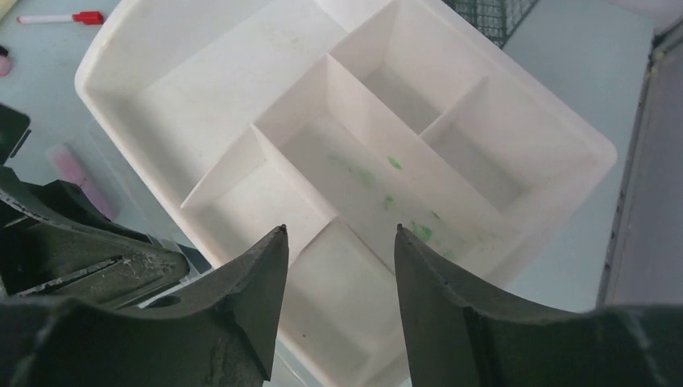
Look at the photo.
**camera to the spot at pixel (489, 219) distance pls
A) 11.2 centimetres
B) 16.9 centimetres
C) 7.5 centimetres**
B)

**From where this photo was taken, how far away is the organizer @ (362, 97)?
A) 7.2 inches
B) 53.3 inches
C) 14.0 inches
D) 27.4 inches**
A)

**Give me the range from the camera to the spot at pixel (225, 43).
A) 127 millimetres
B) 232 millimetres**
B)

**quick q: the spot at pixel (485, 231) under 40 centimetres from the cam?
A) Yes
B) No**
A)

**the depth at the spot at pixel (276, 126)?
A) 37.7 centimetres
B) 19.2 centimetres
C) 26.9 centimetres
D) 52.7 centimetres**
B)

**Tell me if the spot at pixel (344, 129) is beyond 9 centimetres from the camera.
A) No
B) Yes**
B)

